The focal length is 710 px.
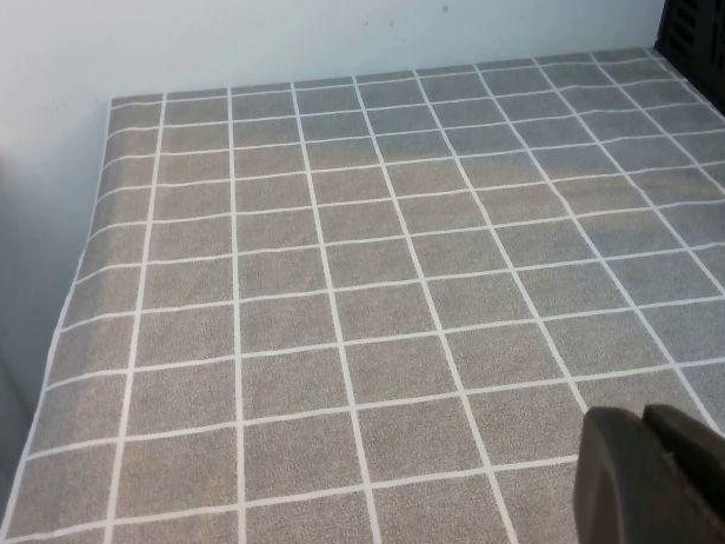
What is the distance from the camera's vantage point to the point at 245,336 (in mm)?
360

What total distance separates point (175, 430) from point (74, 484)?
4.5cm

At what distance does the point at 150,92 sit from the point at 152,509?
1.242 ft

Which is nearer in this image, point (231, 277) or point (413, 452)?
point (413, 452)

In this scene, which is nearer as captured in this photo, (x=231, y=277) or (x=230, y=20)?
(x=231, y=277)

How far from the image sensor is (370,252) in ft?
1.344

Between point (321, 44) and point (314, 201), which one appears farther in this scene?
point (321, 44)

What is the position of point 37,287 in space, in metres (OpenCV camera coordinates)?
(-0.303, 0.015, 0.665)

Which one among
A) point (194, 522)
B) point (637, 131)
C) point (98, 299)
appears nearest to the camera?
point (194, 522)

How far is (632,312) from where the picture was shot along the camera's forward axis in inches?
14.49

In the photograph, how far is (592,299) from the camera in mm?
376

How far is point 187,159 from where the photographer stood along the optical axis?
0.492 metres

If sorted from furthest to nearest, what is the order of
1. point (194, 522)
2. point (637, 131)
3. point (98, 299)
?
1. point (637, 131)
2. point (98, 299)
3. point (194, 522)

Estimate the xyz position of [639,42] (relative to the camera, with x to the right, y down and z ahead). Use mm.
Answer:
(237, -196, 618)

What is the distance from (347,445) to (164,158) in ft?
0.901

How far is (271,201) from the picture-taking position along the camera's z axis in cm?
45.1

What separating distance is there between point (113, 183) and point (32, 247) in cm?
21.7

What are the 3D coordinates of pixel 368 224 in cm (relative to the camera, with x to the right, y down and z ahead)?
(0.4, -2.9, 43.0)

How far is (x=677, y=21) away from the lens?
58.4 cm

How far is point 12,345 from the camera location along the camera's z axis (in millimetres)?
702

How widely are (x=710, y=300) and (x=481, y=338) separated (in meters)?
0.123

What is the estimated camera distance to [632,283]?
385 mm

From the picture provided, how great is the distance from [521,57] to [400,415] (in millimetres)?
395
